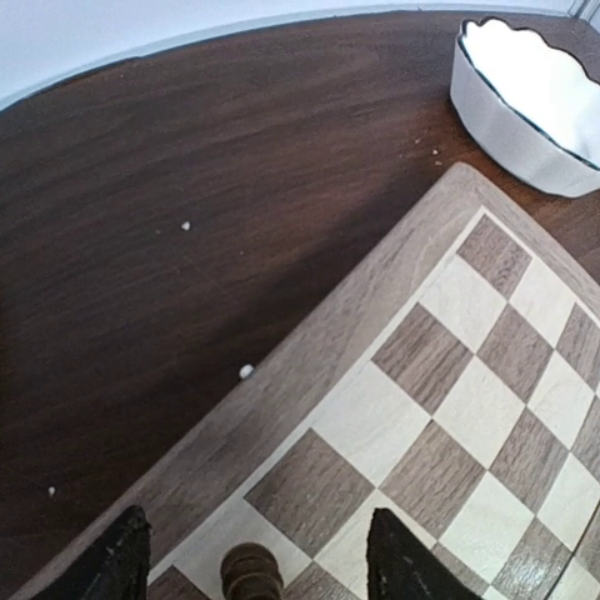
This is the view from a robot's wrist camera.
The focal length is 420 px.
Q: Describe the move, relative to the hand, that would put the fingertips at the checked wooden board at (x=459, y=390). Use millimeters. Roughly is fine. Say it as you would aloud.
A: Right seventy-one millimetres, then up five millimetres, then forward fifty millimetres
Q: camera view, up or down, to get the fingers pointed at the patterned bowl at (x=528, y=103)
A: Up
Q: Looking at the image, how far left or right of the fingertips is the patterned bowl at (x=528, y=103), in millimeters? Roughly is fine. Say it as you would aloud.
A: Right one hundred ninety millimetres
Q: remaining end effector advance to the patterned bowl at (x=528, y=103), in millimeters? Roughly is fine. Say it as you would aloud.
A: Two hundred eleven millimetres
